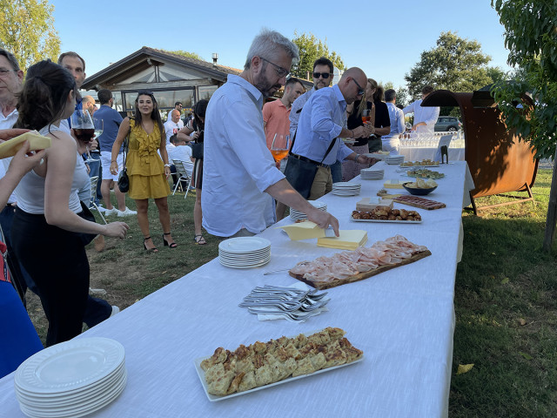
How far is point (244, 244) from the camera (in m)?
1.804
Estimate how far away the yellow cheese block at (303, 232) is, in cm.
202.7
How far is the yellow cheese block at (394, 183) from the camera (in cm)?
363.9
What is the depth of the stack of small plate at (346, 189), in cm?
329.5
